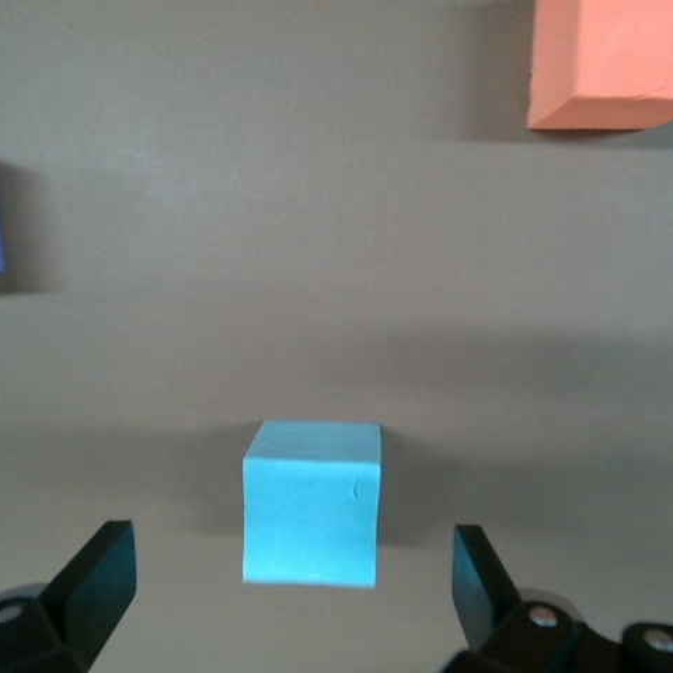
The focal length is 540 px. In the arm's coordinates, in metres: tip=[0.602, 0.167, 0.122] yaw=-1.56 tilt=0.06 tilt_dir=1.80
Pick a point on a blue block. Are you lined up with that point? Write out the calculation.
Blue block: at (310, 473)
Going straight down, the gripper lands at: (320, 442)
Error right in the picture ≈ -0.003 m
Error up in the picture ≈ -0.008 m
Picture right, in the arm's axes = (cos(yaw), sin(yaw)) = (cos(-1.56), sin(-1.56)) = (0.011, -1.000)
Picture up, in the arm's axes = (-sin(yaw), cos(yaw)) = (1.000, 0.011)
Move = error right × picture right + error up × picture up = -0.003 × (0.011, -1.000) + (-0.008) × (1.000, 0.011) = (-0.008, 0.003) m
New position = tip + move = (0.602, 0.167) + (-0.008, 0.003) = (0.594, 0.170) m
Distance to move = √((-0.008)² + 0.003²) = 0.009 m
Lined up (within 0.02 m)? 0.009 < 0.02, so yes
